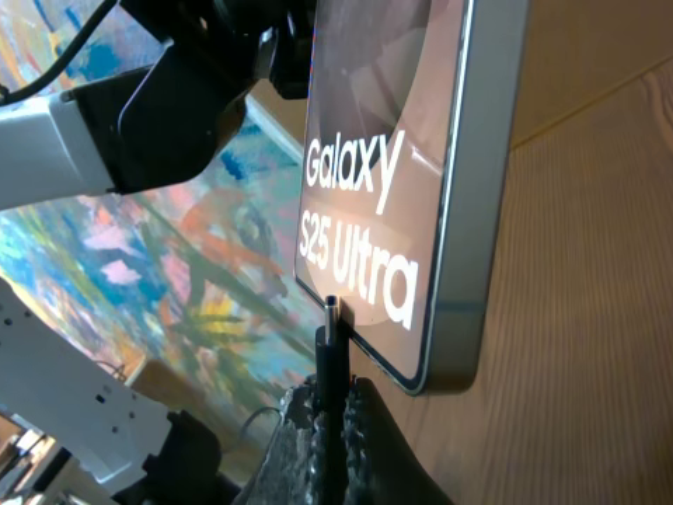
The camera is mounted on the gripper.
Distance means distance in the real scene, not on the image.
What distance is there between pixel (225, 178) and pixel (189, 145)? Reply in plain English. Best guess: 76.5 cm.
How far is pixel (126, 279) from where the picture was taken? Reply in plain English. It's about 135.0 cm away.
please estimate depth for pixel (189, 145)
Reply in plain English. 21.6 cm.
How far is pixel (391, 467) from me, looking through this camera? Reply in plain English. Looks like 6.5 cm.
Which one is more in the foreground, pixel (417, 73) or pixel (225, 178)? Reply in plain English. Pixel (417, 73).
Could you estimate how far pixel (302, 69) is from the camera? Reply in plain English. I'd estimate 20.2 cm.
